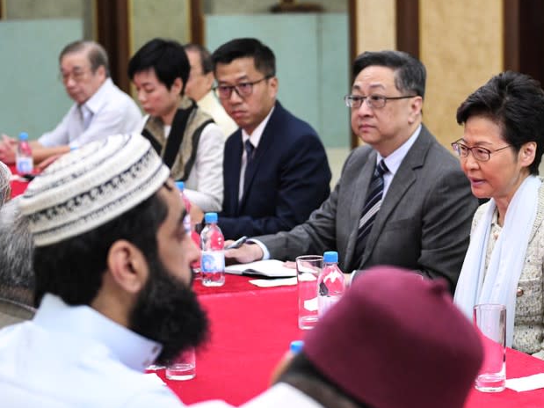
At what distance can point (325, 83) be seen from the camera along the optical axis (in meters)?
19.7

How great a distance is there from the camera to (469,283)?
5916 millimetres

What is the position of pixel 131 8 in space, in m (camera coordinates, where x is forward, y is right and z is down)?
(19.54, -1.40, -1.95)

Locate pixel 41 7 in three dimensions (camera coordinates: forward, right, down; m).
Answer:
(20.31, -2.39, -2.03)

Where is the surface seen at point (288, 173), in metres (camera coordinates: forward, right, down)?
(8.59, 0.07, -0.13)

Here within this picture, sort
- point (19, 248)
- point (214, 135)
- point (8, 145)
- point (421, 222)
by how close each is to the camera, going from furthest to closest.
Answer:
point (8, 145) → point (214, 135) → point (421, 222) → point (19, 248)

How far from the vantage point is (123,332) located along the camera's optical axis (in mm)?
2834

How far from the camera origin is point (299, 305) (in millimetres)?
5525

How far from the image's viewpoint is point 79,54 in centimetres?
1316

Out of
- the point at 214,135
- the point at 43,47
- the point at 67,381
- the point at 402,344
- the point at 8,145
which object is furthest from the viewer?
the point at 43,47

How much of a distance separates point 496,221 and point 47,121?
12.7m

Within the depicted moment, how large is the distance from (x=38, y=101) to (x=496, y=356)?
14236 mm

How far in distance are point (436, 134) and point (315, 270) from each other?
6.55 meters

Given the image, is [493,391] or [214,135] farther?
[214,135]

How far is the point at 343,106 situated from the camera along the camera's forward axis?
19731 millimetres

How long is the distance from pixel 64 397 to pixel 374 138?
184 inches

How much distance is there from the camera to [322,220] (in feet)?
25.2

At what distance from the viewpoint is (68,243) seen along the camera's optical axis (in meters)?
2.77

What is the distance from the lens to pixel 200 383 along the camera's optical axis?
4.51 metres

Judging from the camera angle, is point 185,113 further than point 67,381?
Yes

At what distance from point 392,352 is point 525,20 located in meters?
21.3

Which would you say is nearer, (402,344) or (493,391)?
(402,344)

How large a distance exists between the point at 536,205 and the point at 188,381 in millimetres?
1502
